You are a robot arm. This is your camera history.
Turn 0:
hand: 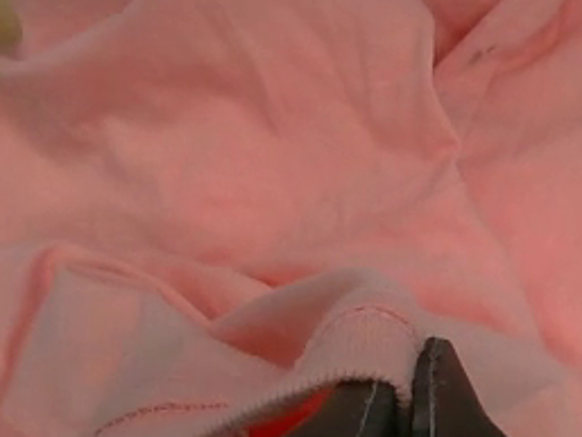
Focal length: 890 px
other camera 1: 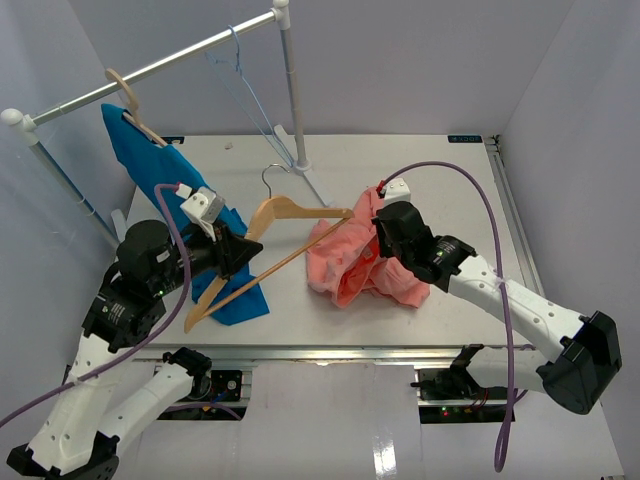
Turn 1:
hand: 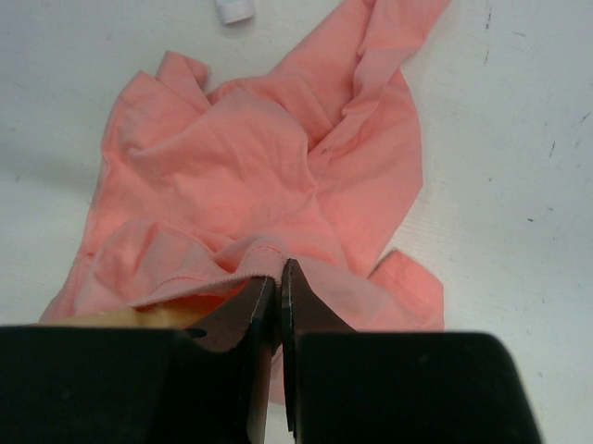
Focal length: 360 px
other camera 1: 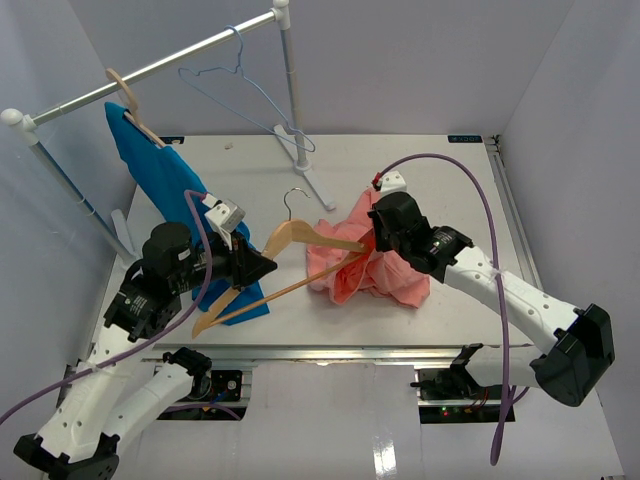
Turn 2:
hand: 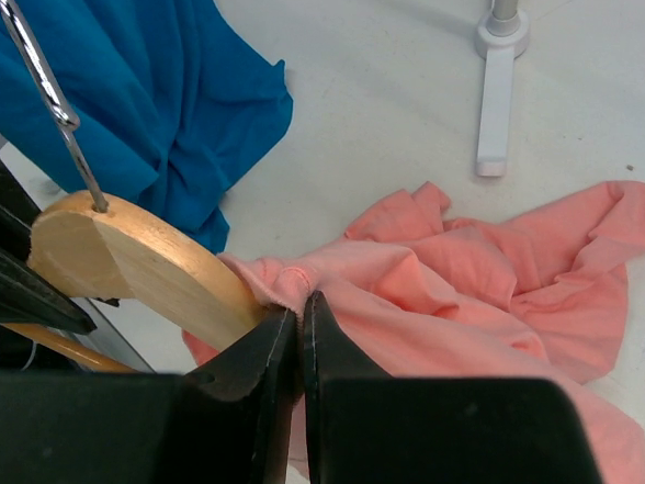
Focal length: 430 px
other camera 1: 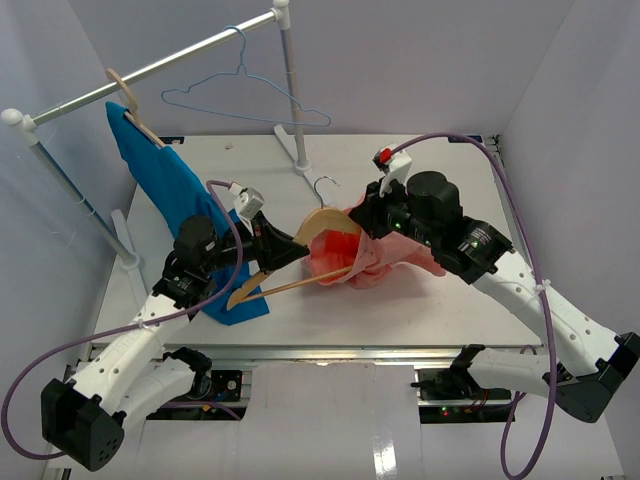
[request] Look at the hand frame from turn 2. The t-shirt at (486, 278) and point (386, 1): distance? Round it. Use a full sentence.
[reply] The actual distance between the t-shirt at (486, 278) and point (386, 1) is close to 40 cm.
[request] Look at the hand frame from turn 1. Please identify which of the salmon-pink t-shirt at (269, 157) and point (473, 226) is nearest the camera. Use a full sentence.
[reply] Between the salmon-pink t-shirt at (269, 157) and point (473, 226), the one closer to the camera is the salmon-pink t-shirt at (269, 157).
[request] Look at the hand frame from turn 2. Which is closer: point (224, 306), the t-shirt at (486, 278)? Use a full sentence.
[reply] The nearer to the camera, of point (224, 306) and the t-shirt at (486, 278), is point (224, 306).
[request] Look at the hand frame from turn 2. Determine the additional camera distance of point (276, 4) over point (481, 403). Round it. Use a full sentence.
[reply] The difference in camera distance, point (276, 4) minus point (481, 403), is 58 cm.
